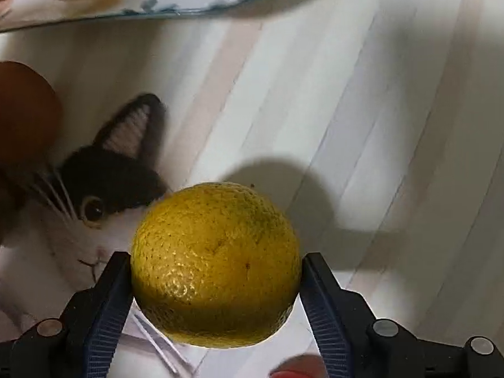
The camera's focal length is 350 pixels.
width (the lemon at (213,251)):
5 cm
